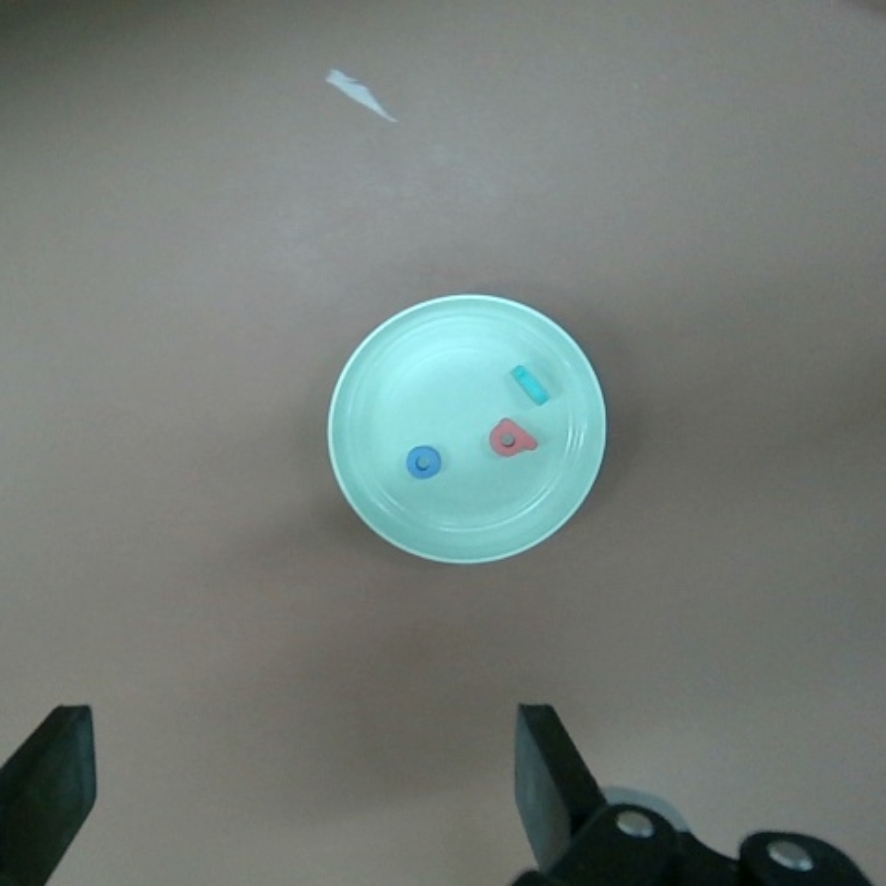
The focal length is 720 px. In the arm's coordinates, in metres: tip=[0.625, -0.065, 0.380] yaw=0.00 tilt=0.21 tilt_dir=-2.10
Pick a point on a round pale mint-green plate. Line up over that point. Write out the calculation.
Round pale mint-green plate: at (427, 379)
Going straight down, the gripper lands at: (394, 395)
Offset right in the picture ≈ 0.024 m
Offset up in the picture ≈ 0.012 m
Picture right, in the arm's axes = (cos(yaw), sin(yaw)) = (cos(0.00), sin(0.00)) = (1.000, 0.000)
Picture up, in the arm's axes = (-sin(yaw), cos(yaw)) = (0.000, 1.000)
Move = offset right × picture right + offset up × picture up = 0.024 × (1.000, 0.000) + 0.012 × (0.000, 1.000) = (0.024, 0.012) m
New position = tip + move = (0.625, -0.065) + (0.024, 0.012) = (0.649, -0.053) m
Length of the move = √(0.024² + 0.012²) = 0.027 m
Lined up before the move (within 0.02 m)? 0.027 ≥ 0.02, so no
